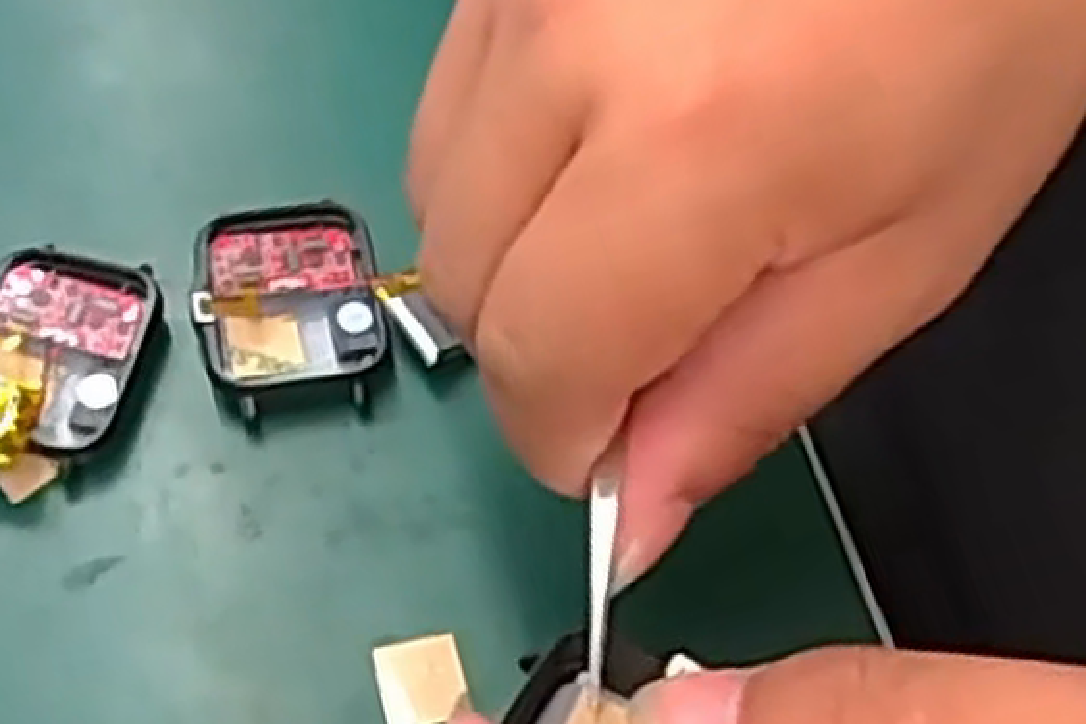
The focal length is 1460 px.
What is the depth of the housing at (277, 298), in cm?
30.5
